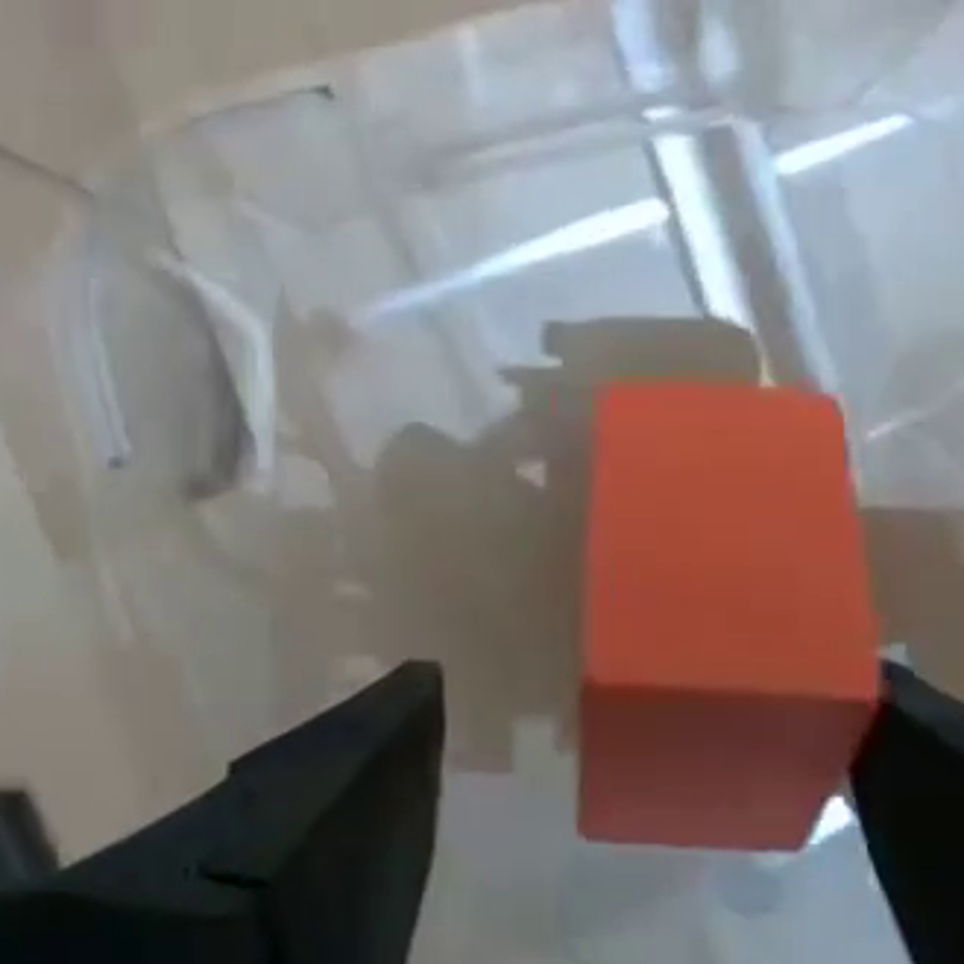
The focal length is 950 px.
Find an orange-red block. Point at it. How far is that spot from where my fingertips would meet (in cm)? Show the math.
Where the fingertips would meet: pixel (664, 693), depth ≈ 10.9 cm
Orange-red block: pixel (728, 631), depth ≈ 9.2 cm
Forward = object depth − fingertip depth = 9.2 − 10.9 = -1.7 cm
Right of the fingertips ≈ 0.5 cm
Down from the fingertips ≈ -0.9 cm
Straight-line distance = √(forward² + right² + down²) = √((-1.7)² + 0.5² + (-0.9)²) = 2.0 cm
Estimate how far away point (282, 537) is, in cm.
14.7
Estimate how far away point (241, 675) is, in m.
0.15
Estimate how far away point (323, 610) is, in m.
0.15
